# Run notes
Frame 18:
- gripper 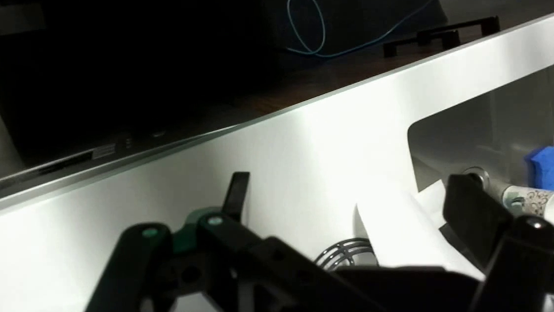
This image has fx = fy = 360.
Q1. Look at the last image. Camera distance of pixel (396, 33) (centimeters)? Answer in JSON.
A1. {"value_cm": 147.7}

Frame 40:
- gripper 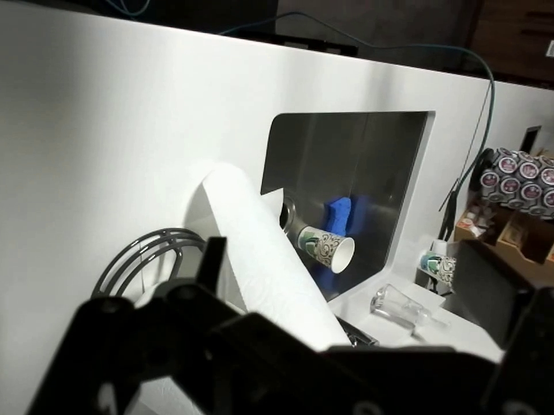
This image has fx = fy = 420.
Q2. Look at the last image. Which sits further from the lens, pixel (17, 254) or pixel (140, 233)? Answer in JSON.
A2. {"value": "pixel (140, 233)"}

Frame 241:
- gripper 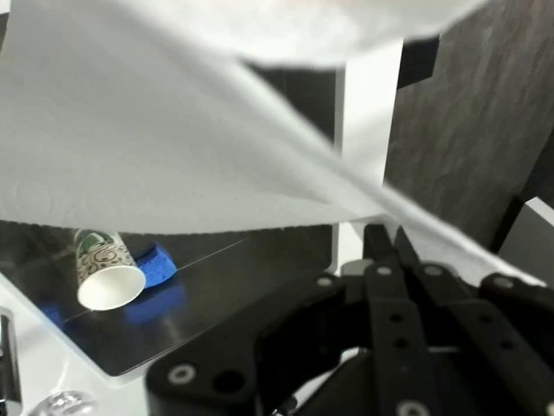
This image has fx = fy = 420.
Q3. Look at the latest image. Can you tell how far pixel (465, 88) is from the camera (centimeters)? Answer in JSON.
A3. {"value_cm": 203.5}

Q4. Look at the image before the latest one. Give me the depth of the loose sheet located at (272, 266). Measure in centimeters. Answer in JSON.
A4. {"value_cm": 39.6}

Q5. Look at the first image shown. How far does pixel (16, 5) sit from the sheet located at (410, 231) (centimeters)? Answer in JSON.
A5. {"value_cm": 115.6}

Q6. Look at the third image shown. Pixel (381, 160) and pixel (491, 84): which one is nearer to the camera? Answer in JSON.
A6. {"value": "pixel (381, 160)"}

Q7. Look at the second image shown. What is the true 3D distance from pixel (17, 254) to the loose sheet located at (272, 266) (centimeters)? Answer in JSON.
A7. {"value_cm": 22.1}

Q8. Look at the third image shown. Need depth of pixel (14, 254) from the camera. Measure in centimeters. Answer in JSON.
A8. {"value_cm": 49.7}

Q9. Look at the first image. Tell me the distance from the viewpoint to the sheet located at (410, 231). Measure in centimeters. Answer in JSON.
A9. {"value_cm": 44.6}

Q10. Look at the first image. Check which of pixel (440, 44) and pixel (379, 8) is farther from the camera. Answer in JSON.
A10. {"value": "pixel (379, 8)"}

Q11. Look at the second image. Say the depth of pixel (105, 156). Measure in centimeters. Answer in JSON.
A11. {"value_cm": 38.2}

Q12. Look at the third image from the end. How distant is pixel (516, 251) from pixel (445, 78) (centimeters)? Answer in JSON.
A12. {"value_cm": 52.0}

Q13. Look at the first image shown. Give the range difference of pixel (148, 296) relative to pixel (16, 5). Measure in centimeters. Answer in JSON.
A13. {"value_cm": -91.0}

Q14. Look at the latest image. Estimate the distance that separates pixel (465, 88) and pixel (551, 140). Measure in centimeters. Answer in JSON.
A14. {"value_cm": 133.2}

